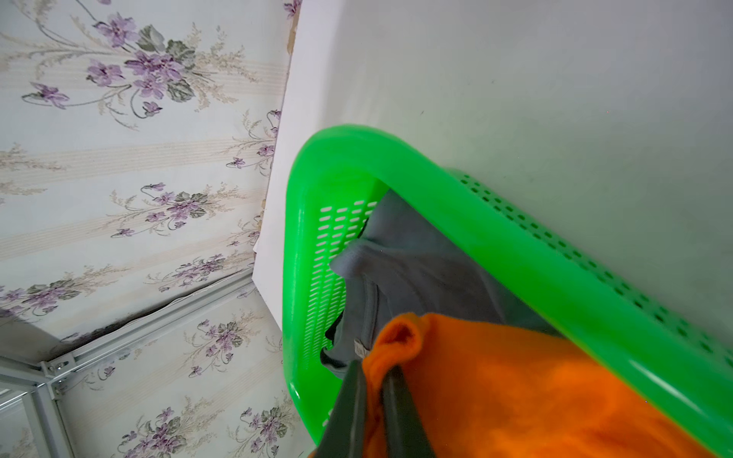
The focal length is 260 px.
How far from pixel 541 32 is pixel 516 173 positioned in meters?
0.065

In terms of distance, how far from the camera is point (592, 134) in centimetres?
12.4

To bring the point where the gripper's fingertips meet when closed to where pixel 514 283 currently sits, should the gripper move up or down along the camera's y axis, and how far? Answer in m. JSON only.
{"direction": "up", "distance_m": 0.035}

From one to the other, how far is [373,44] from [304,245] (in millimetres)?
149

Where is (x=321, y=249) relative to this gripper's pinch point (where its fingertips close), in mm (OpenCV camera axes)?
(-35, -36, 90)

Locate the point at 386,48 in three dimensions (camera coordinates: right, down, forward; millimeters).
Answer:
(13, -121, 186)

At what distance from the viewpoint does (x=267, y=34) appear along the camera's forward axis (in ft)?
0.879

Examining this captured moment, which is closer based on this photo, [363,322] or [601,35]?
[601,35]

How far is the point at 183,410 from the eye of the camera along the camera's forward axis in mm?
537

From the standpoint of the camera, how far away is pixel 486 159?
0.162 meters

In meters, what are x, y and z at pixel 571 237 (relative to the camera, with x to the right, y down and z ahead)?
(0.113, 0.005, 0.143)

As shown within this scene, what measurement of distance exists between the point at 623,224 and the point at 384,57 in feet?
0.570

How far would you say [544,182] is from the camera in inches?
5.67

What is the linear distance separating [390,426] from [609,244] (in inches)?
5.56

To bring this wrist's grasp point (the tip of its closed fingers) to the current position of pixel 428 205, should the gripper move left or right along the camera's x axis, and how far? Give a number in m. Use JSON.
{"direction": "right", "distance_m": 0.019}

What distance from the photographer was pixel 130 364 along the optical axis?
1.754ft

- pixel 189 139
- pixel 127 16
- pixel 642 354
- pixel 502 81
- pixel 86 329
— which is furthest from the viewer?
pixel 86 329

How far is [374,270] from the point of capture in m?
0.177

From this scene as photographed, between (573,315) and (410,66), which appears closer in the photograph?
(573,315)

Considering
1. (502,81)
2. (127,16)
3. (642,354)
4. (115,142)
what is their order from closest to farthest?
(642,354), (502,81), (127,16), (115,142)

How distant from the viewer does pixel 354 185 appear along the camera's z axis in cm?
15.6

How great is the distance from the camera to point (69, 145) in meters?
0.249

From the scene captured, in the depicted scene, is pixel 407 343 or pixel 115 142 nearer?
pixel 407 343

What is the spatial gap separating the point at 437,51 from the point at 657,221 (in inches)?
5.60

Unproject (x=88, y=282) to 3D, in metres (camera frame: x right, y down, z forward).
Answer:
(-0.446, 0.082, 0.408)

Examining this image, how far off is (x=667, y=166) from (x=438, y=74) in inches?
4.77

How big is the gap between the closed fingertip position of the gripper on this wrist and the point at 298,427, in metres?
0.658
